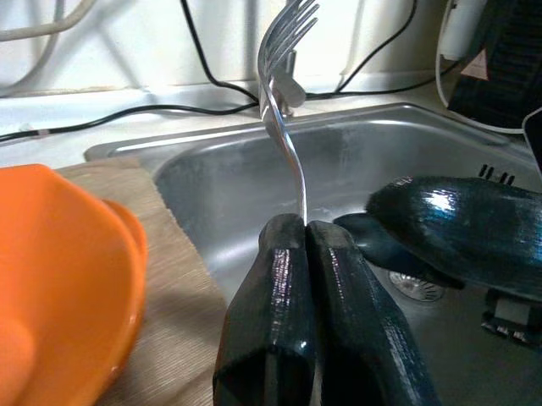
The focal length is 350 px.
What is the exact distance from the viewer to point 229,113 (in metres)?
0.482

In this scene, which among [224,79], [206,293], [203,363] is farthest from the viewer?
[224,79]

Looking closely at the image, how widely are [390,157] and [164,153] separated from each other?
373 millimetres

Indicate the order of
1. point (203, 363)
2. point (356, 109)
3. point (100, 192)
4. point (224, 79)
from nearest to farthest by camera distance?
point (203, 363) < point (100, 192) < point (224, 79) < point (356, 109)

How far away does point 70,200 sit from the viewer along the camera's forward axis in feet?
0.600

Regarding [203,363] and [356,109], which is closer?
[203,363]

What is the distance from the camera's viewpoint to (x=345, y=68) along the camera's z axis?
0.601m

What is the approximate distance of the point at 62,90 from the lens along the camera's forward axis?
37.9 centimetres

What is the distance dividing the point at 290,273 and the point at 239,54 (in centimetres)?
47.2

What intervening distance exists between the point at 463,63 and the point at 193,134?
18.16 inches

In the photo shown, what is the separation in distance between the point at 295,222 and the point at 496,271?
6.6 centimetres

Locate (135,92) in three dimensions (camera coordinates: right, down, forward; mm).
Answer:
(-172, -140, 420)

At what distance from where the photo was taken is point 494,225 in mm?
104

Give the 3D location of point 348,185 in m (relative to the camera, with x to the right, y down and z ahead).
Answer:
(0.124, -0.034, 0.582)

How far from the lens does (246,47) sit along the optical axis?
18.89 inches

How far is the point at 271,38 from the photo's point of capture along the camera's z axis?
126 mm

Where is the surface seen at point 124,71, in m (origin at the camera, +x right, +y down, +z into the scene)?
(-0.179, -0.161, 0.406)

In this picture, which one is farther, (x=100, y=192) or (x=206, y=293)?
(x=100, y=192)

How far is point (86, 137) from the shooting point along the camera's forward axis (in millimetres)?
374

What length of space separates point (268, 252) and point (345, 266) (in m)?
0.017

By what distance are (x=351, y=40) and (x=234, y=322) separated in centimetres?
61.1

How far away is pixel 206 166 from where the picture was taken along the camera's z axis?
1.317 ft

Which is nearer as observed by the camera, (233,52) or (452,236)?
(452,236)
